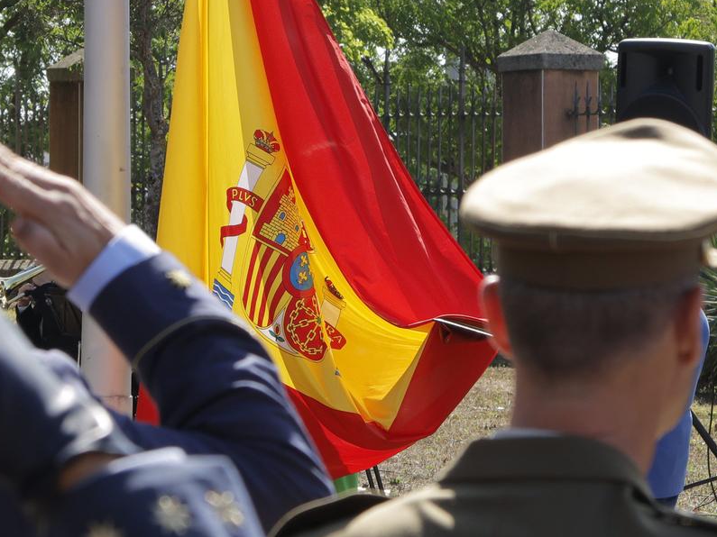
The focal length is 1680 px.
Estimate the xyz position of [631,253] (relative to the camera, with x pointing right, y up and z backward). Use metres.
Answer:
(0.30, 0.02, -1.89)

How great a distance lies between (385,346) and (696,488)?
13.9 feet

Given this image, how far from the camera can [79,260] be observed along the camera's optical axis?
181 centimetres

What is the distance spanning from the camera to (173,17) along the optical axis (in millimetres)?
15276

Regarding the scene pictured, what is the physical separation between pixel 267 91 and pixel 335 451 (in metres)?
1.35

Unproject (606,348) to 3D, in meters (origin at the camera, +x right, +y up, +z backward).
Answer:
(0.28, -0.09, -1.91)

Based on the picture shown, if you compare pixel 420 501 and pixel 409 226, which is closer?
pixel 420 501

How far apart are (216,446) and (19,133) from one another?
15.0 m

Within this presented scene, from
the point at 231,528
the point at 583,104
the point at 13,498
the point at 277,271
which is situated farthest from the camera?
the point at 583,104

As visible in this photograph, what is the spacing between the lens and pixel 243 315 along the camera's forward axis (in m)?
5.96

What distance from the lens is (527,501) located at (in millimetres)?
1881

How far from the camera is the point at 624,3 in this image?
3143 cm

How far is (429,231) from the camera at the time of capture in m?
6.43

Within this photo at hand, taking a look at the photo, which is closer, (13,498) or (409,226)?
(13,498)

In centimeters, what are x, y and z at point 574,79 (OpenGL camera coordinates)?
(178, 156, -1398)

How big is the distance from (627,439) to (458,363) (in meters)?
4.44

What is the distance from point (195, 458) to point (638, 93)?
4.84 m

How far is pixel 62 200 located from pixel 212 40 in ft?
14.4

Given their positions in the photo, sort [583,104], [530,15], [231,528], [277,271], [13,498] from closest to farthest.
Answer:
1. [231,528]
2. [13,498]
3. [277,271]
4. [583,104]
5. [530,15]

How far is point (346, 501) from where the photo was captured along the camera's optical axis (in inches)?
80.3

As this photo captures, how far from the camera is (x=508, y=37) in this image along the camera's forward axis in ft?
104

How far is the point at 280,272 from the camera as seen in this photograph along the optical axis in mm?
6053

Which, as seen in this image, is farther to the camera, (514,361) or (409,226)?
(409,226)
